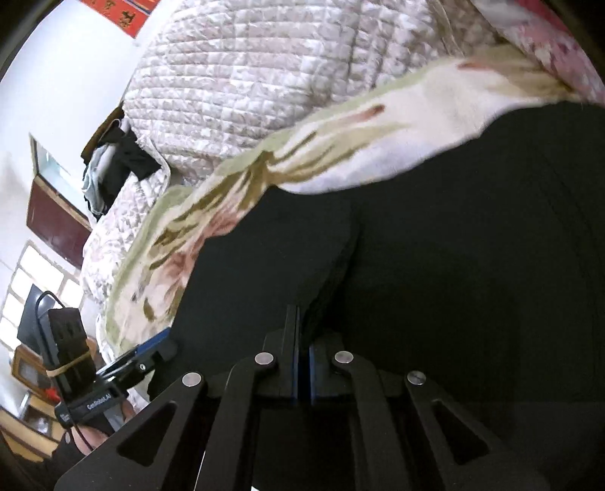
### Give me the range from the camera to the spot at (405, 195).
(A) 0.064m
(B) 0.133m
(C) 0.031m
B

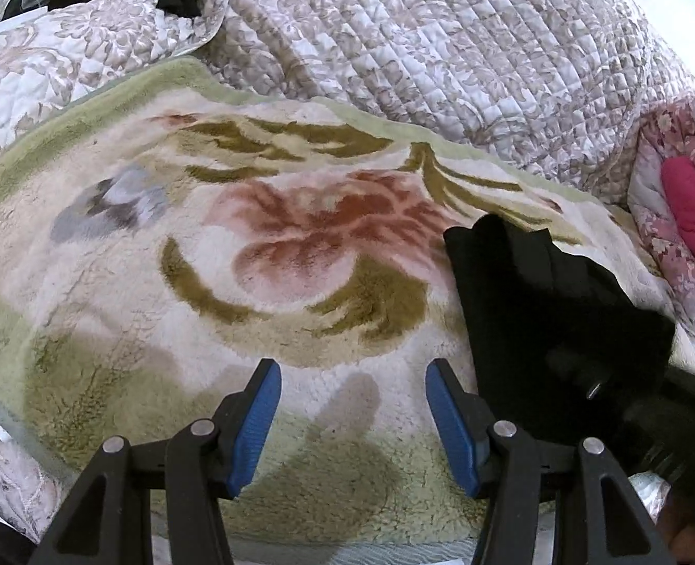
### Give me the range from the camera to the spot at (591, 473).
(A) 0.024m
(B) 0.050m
B

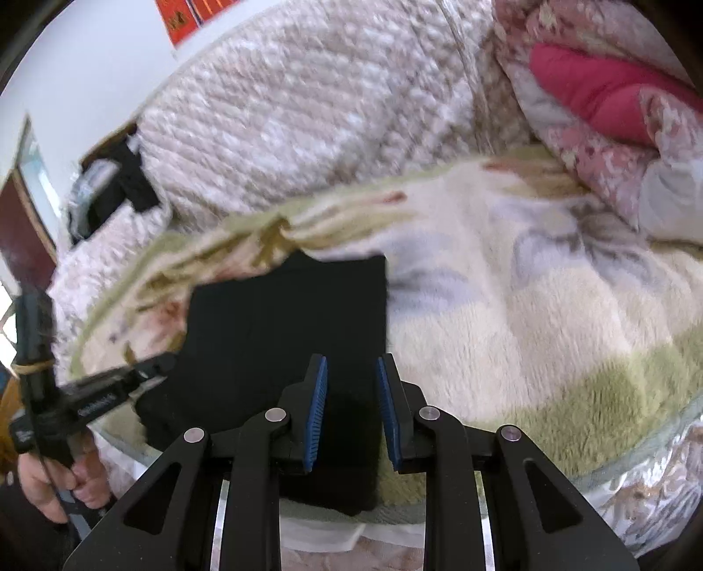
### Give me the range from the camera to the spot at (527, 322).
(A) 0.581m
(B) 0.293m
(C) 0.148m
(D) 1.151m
C

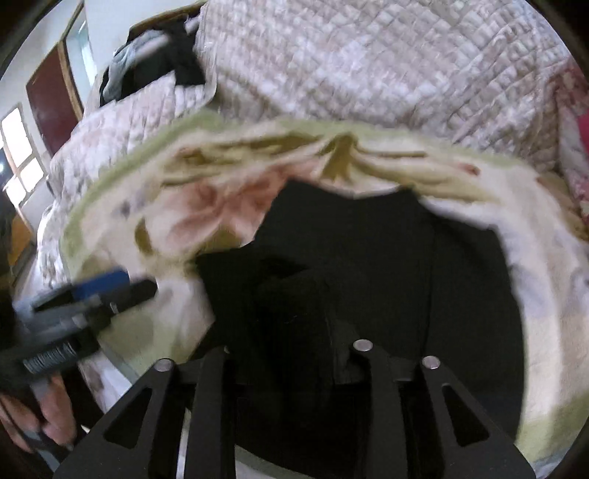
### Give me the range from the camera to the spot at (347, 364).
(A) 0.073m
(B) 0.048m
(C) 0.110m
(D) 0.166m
A

